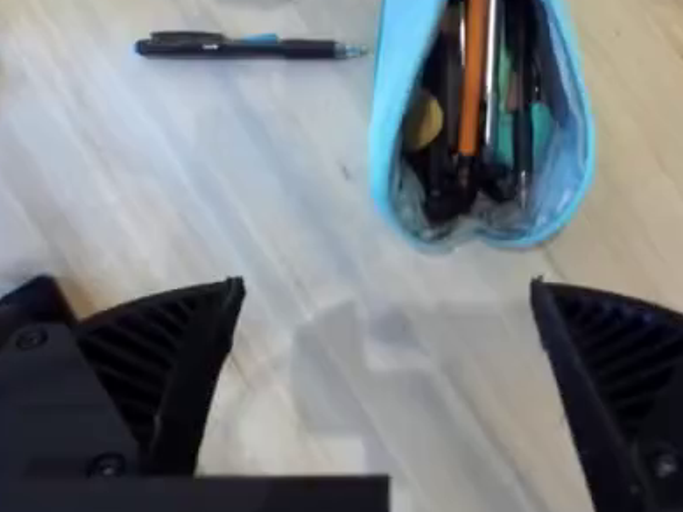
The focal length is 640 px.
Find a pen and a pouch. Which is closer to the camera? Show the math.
Pen: at (169, 44), depth ≈ 40.2 cm
Pouch: at (555, 204), depth ≈ 32.9 cm
Compare the depths: 32.9 < 40.2
Answer: pouch
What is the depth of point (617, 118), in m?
0.40
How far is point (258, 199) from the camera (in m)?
0.41
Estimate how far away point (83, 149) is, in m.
0.41
